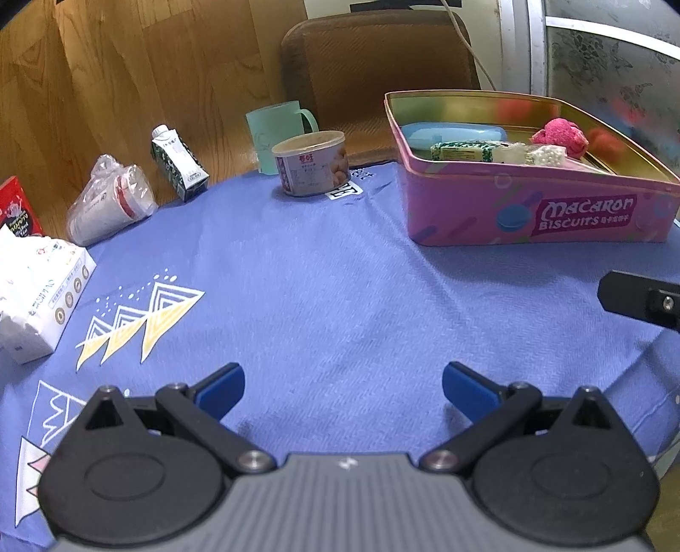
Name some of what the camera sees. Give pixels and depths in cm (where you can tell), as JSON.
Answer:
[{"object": "round snack tub", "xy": [313, 164], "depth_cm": 31.2}, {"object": "pink macaron tin", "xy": [540, 208], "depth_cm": 20.1}, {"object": "blue cloth", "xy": [323, 289], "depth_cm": 22.1}, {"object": "red box", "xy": [17, 208]}, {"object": "pale green mug", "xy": [276, 132], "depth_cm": 39.3}, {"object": "small drink carton", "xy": [179, 168], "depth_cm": 39.6}]

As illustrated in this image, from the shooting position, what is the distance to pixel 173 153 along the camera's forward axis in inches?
15.53

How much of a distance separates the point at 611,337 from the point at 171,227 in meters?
0.46

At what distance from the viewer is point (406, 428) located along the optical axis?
5.61 inches

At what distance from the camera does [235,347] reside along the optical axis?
0.635 feet

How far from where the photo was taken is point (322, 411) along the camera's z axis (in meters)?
0.15

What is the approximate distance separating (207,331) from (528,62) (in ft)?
2.48

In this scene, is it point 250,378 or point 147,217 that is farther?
point 147,217

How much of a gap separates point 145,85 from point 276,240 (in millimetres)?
403

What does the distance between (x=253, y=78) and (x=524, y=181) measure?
45.2 centimetres

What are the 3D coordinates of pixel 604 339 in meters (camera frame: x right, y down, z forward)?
(0.166, 0.030, 0.153)

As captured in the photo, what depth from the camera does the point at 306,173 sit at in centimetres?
31.9

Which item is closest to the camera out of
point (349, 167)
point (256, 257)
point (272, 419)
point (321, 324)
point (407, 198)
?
point (272, 419)

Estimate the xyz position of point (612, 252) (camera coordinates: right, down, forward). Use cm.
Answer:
(23.2, -3.5, 20.4)

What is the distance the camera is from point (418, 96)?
0.40m

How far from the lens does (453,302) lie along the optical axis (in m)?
0.19

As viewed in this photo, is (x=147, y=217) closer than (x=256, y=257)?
No

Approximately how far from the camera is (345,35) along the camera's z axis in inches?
15.20
